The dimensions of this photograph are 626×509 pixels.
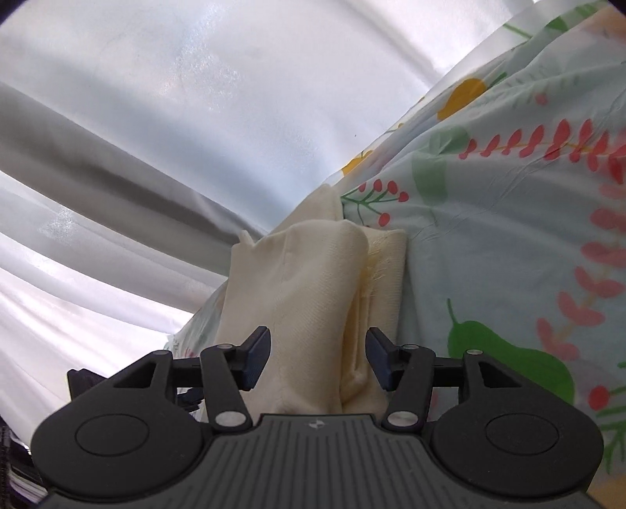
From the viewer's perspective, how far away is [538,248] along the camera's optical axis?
12.0 centimetres

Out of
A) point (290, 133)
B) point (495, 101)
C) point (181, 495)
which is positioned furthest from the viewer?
point (290, 133)

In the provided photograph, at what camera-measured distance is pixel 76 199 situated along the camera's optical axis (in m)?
0.342

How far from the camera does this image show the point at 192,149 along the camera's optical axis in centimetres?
33.4

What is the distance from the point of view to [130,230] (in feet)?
1.335

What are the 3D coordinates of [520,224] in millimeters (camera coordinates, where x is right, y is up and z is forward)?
(113, 23, 132)

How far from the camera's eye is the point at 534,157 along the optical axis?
0.414ft

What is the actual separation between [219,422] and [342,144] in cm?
35.9

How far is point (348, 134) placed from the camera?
13.46 inches

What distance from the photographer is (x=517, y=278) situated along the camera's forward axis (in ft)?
0.413

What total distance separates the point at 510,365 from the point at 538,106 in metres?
0.157

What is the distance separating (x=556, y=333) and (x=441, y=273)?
0.269 feet

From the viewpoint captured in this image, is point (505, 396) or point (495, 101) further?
point (495, 101)

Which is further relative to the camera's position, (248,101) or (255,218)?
(255,218)

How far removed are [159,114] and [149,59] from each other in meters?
0.076

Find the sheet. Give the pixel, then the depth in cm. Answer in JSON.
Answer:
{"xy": [509, 235], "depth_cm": 13.7}

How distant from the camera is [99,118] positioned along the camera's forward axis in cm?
26.8

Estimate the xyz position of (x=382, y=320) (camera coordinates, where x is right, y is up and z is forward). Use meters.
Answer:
(0.040, -0.034, 0.175)
